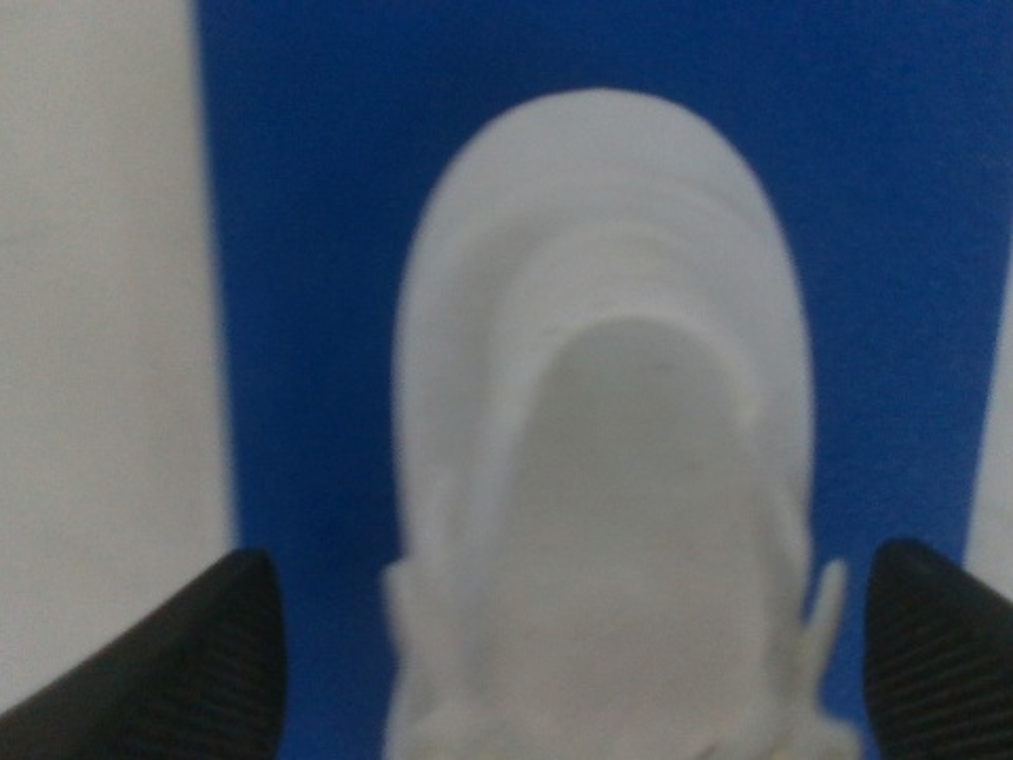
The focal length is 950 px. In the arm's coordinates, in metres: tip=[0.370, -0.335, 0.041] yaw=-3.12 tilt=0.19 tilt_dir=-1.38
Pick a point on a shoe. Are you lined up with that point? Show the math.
Shoe: pixel (604, 425)
Going straight down, the gripper lands at: (579, 557)
Offset right in the image ≈ 0.004 m
Offset up in the image ≈ 0.020 m
Image right, in the arm's axes = (cos(yaw), sin(yaw)) = (cos(-3.12), sin(-3.12)) = (-1.000, -0.022)
Image up, in the arm's axes = (-sin(yaw), cos(yaw)) = (0.022, -1.000)
Move = offset right × image right + offset up × image up = 0.004 × (-1.000, -0.022) + 0.020 × (0.022, -1.000) = (-0.004, -0.020) m
Target = tip + move = (0.370, -0.335) + (-0.004, -0.020) = (0.366, -0.355) m
Length of the move = √((-0.004)² + (-0.020)²) = 0.02040 m
Lined up (within 0.02 m)? 0.02040 ≥ 0.02, so no
